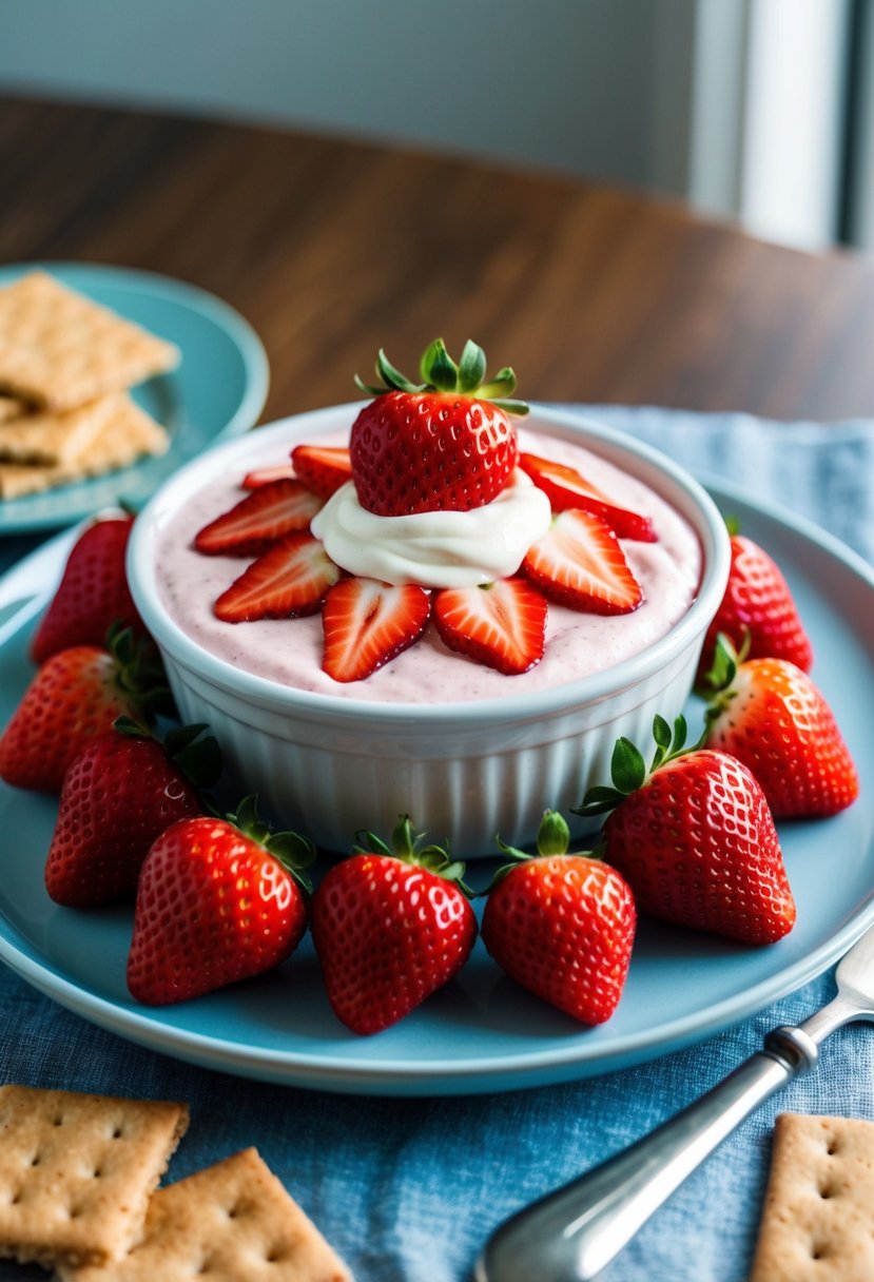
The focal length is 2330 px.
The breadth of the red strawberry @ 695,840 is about 3.5 cm.
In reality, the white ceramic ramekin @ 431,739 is 11.5 cm wide.
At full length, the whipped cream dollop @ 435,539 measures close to 5.2 cm.
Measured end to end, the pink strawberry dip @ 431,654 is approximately 12.1 cm.
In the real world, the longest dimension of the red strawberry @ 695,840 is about 5.3 cm.
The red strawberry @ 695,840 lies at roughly 49.3 cm from the camera.
